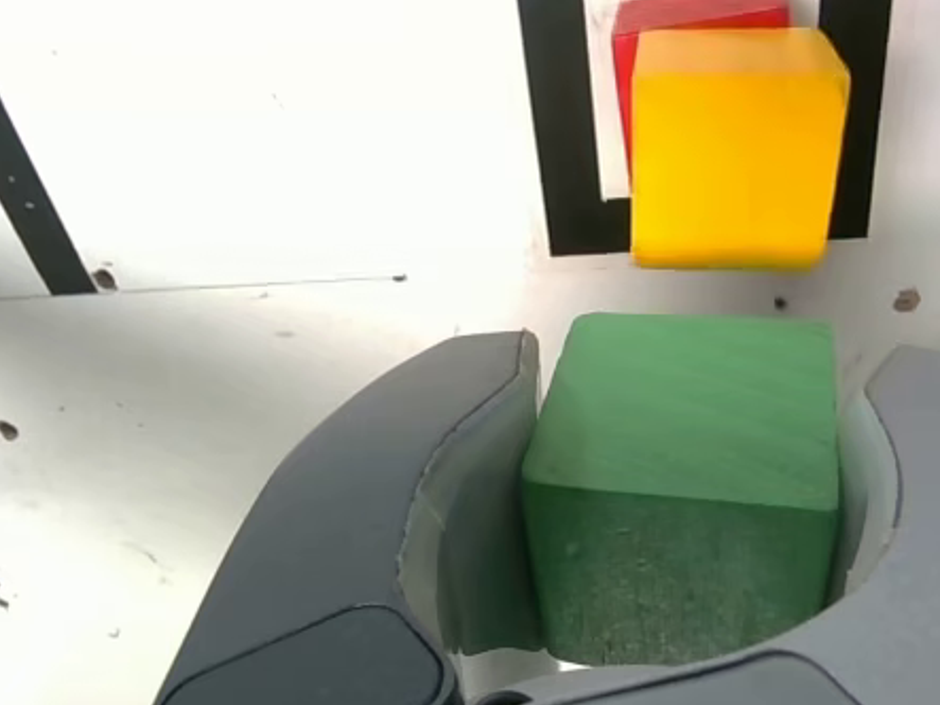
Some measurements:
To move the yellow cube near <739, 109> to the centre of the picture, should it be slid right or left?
left
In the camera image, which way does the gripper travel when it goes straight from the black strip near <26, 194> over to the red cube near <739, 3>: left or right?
right
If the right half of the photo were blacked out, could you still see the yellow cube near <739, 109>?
no
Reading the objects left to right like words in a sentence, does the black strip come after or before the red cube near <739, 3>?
before
